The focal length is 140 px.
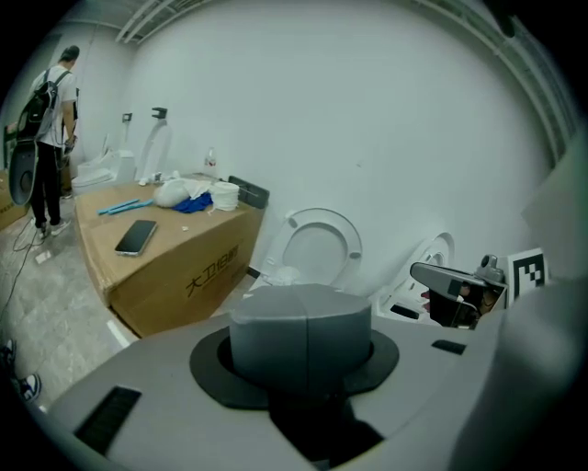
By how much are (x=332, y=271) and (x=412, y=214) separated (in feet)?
1.957

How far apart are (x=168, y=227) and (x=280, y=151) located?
647 mm

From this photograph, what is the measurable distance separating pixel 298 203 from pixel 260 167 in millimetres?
306

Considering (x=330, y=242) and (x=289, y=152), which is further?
(x=289, y=152)

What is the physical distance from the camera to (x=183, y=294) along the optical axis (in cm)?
39.6

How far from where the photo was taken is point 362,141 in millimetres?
589

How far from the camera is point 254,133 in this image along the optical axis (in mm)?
681

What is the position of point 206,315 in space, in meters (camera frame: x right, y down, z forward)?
(-0.485, 0.444, 0.636)

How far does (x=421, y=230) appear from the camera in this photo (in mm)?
663

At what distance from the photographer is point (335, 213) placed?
1.594ft

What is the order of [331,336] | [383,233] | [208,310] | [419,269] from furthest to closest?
[383,233], [208,310], [419,269], [331,336]

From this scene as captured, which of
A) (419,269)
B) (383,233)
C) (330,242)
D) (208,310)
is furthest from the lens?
(383,233)

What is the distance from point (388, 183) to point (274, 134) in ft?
2.217

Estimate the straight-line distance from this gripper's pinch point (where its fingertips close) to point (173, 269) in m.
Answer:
0.404

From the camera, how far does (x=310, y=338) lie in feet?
0.172

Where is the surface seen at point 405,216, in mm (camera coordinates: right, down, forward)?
(644, -114, 666)

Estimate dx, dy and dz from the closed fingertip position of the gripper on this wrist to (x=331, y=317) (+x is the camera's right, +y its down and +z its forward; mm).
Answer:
(8, -19, -58)

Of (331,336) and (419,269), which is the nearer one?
(331,336)

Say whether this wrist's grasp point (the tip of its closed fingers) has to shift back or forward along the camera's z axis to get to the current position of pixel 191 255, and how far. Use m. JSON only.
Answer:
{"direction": "forward", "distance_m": 0.264}

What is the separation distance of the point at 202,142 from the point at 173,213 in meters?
0.707

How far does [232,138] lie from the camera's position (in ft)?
2.335

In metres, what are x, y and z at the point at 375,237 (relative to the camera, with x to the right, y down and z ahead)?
(0.487, 0.008, 0.755)

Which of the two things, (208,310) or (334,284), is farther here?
(208,310)

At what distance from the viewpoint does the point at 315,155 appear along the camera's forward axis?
0.668 m

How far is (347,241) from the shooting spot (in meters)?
0.497

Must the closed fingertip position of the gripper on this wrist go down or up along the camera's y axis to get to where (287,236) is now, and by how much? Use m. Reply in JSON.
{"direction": "up", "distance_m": 0.052}

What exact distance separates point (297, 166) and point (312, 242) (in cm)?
43.9
